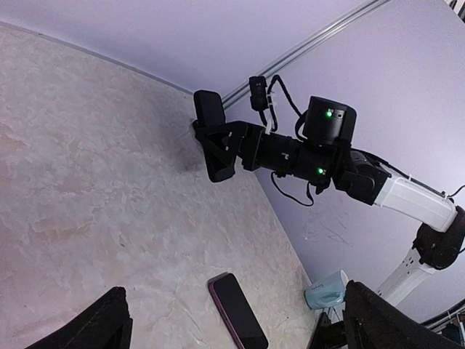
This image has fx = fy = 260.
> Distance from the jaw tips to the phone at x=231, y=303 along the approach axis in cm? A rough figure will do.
roughly 17 centimeters
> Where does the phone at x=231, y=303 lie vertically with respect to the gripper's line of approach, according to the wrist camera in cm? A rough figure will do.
down: 25 centimeters
